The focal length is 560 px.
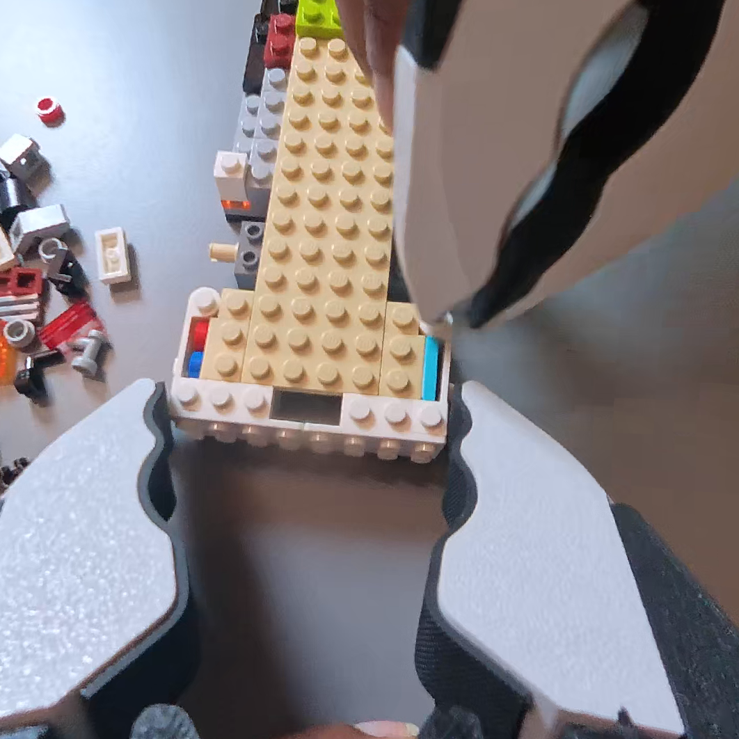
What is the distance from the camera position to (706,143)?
0.10 metres

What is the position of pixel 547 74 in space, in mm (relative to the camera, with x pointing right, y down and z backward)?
(26, -43, -91)

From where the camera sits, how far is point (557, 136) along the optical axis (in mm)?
99

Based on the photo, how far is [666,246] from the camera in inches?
6.71

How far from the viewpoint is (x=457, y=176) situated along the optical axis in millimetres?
100

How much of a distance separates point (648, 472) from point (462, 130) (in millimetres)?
98

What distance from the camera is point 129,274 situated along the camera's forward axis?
0.15m

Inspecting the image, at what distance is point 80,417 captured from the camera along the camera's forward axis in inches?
5.62

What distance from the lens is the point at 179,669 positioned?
0.07 metres

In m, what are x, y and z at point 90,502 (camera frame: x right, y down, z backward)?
(-0.045, 0.021, -0.083)

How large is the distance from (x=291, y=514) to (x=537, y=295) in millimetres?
76

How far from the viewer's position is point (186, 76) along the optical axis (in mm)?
187

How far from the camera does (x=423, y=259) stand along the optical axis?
0.12m

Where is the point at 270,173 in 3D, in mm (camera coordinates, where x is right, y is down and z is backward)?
(-29, -53, -159)
